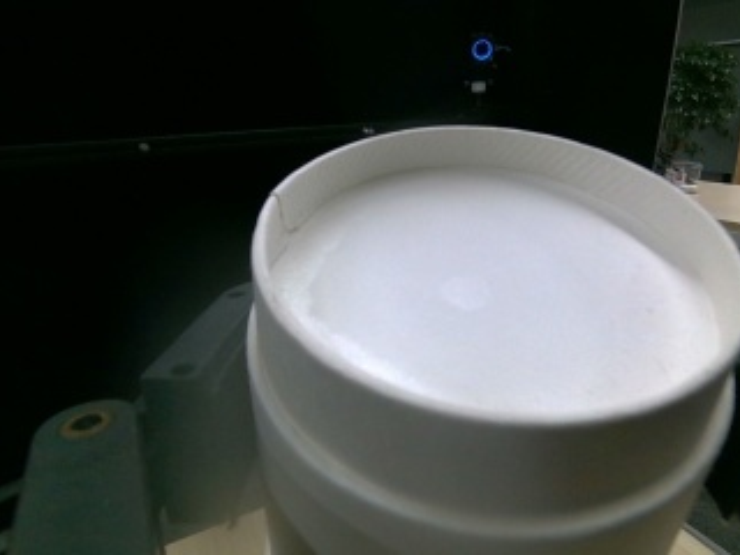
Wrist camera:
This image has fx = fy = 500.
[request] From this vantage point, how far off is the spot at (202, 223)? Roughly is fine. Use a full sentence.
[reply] From the look of it, the spot at (202, 223) is 1.2m from the camera.
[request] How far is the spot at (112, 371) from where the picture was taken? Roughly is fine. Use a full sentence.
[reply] The distance from the camera to the spot at (112, 371) comes out to 1.2m.
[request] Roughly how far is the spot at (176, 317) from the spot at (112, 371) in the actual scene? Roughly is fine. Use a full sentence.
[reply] A straight line from the spot at (176, 317) to the spot at (112, 371) would be 0.2m long.
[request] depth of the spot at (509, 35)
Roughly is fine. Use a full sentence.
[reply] The camera sees the spot at (509, 35) at a depth of 1.3m.
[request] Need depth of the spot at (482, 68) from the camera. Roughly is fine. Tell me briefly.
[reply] The depth of the spot at (482, 68) is 1.4m.
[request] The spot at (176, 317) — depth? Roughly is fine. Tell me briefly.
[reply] The spot at (176, 317) is at a depth of 1.2m.
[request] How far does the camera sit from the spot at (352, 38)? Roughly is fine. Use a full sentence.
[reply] The spot at (352, 38) has a depth from the camera of 1.2m.
